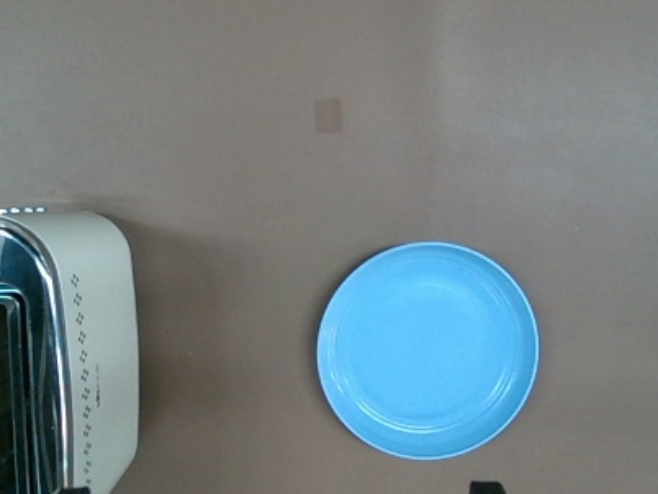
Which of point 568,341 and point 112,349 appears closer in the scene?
point 112,349

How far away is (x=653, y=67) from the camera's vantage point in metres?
0.568

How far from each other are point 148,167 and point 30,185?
4.20 inches

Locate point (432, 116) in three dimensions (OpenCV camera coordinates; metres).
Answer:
(0.092, -0.116, 0.567)

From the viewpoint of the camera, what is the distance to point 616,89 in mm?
569

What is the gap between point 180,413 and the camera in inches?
22.95

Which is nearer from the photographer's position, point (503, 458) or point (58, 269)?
point (58, 269)

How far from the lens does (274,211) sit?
570 mm

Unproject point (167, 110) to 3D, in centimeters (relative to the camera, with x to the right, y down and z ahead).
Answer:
(-14.2, -12.0, 56.0)

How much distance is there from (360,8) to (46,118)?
293 millimetres

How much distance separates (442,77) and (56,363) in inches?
15.37

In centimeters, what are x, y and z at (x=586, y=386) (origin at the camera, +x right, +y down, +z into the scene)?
(24.1, 13.1, 59.0)

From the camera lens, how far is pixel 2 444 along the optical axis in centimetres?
43.0

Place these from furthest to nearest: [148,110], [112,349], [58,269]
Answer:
[148,110]
[112,349]
[58,269]

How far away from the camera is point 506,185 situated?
1.882 feet

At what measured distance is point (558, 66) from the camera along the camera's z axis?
56.6 centimetres

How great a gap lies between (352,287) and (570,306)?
0.204 m

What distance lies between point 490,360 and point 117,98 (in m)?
0.408

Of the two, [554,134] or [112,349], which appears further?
[554,134]

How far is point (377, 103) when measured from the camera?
1.853 feet

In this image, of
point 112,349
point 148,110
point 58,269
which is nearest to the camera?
point 58,269

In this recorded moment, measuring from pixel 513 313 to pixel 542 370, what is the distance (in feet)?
0.221

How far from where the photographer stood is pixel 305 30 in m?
0.558
